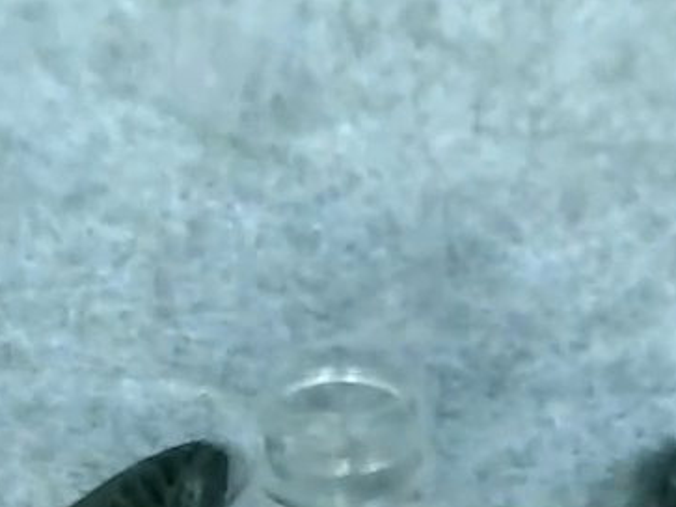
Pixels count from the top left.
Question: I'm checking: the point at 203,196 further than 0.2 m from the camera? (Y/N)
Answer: N

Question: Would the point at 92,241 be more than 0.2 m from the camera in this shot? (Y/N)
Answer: N

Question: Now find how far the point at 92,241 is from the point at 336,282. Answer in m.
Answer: 0.031 m

